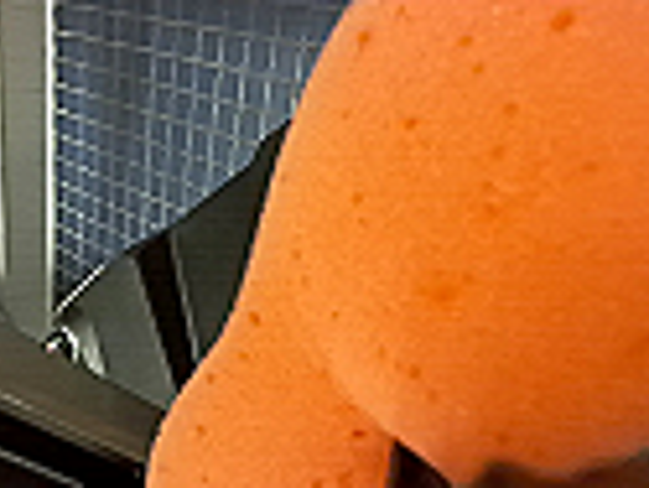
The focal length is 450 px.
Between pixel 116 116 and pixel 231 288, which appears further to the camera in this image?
pixel 116 116

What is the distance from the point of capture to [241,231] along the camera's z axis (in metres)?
0.46

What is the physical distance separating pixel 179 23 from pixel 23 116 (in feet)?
1.49

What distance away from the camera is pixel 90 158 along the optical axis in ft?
3.22

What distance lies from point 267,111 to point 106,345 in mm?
400

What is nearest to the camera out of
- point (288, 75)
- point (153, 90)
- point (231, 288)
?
point (231, 288)

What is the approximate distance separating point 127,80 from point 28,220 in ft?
1.42

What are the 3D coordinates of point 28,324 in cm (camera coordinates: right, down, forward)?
(-71.0, 19.5, 113.8)

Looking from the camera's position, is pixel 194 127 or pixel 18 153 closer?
pixel 194 127

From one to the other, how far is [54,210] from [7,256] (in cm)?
13.9

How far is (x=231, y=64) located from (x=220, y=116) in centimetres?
8.4

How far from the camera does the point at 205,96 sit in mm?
777

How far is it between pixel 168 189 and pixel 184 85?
0.627 feet

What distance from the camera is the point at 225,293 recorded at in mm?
471

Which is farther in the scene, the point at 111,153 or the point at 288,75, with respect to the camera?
the point at 111,153

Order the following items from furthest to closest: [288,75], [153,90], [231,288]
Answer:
1. [153,90]
2. [288,75]
3. [231,288]

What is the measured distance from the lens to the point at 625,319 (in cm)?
6.0

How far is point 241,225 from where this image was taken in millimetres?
456

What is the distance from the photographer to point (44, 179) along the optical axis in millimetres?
1062

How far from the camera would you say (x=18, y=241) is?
3.492 ft

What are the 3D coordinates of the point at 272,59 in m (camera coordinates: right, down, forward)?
(-0.077, -0.277, 0.689)

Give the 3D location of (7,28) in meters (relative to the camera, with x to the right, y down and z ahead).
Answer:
(-0.615, -0.420, 0.927)

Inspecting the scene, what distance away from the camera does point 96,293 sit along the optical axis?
0.55 meters
